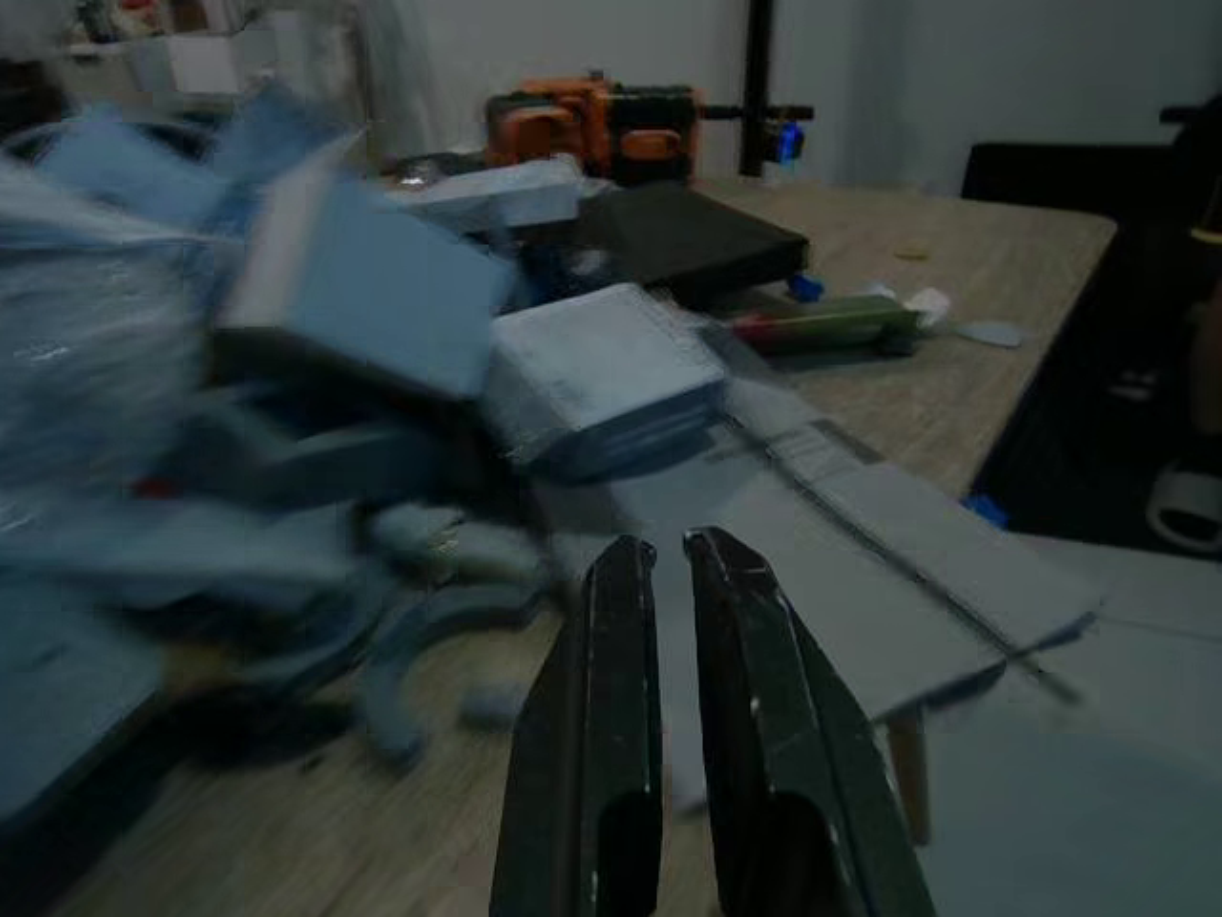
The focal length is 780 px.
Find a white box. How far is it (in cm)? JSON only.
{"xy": [602, 373], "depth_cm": 27.7}
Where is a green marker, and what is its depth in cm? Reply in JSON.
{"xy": [841, 321], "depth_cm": 38.6}
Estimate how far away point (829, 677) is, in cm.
7.6
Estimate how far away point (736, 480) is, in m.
0.290
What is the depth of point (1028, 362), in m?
0.384
